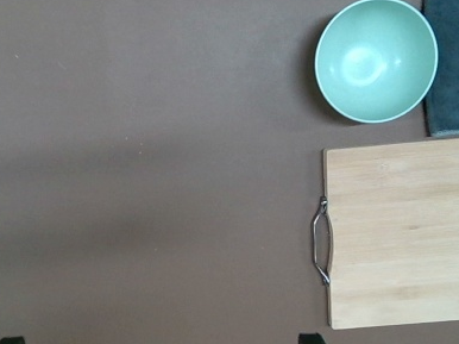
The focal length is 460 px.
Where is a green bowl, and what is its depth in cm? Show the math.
Pixel: (377, 48)
Edge pixels: (315, 59), (437, 59)
Apparent size = 437 − 315 = 122 px
Physical size ≈ 12.9 cm
Depth = focal length × physical size ÷ apparent size = 460 × 12.9 ÷ 122 = 48.6 cm
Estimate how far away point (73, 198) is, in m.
0.580
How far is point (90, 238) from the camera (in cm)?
58.9
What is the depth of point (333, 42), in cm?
52.1
